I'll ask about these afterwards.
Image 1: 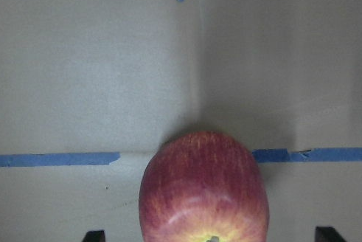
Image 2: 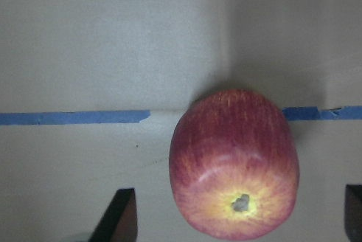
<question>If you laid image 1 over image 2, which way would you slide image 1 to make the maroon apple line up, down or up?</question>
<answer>up</answer>
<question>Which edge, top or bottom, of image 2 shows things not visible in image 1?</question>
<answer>bottom</answer>
